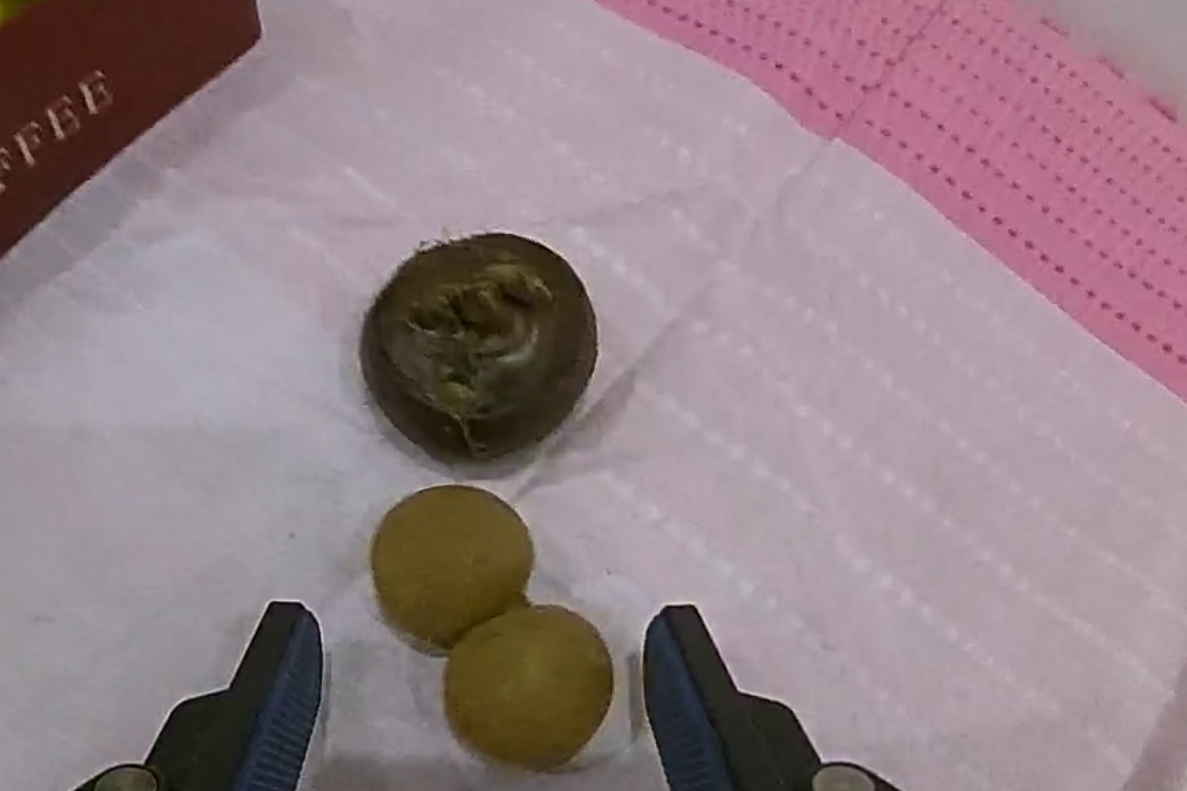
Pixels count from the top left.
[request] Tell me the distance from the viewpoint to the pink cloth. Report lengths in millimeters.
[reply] 196 millimetres
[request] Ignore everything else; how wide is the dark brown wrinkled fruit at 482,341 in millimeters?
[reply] 41 millimetres
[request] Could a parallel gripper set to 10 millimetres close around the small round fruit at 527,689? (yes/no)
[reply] No
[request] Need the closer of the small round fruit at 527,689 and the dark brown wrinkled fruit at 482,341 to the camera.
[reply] The small round fruit
